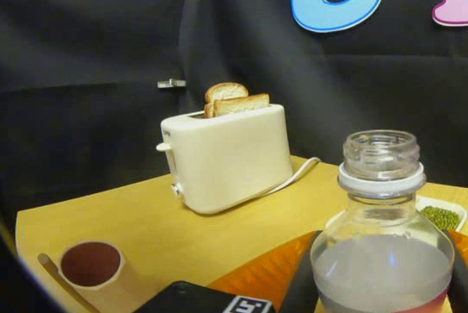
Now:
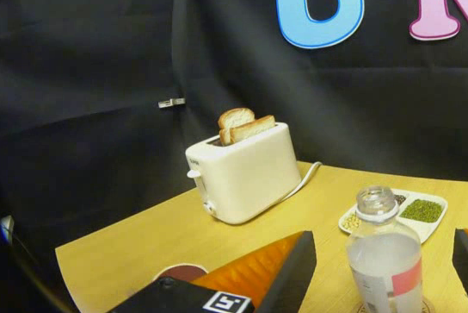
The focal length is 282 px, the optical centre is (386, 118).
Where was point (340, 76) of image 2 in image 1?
[352, 63]
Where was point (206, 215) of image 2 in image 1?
[175, 201]
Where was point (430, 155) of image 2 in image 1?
[445, 159]
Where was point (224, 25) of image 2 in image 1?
[236, 8]
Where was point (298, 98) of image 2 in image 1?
[304, 86]
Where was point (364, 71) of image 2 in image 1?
[378, 58]
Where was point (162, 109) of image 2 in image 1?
[160, 90]
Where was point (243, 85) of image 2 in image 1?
[248, 70]
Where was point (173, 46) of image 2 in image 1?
[182, 28]
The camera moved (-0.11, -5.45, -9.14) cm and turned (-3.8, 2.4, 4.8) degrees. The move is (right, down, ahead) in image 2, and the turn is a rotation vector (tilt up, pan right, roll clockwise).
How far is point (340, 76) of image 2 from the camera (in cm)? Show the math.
In image 1: (352, 63)
Lens distortion: too large to triangulate
Estimated depth ≈ 70.8 cm
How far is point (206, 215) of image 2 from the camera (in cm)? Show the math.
In image 1: (175, 201)
Lens distortion: too large to triangulate
Estimated depth ≈ 48.7 cm
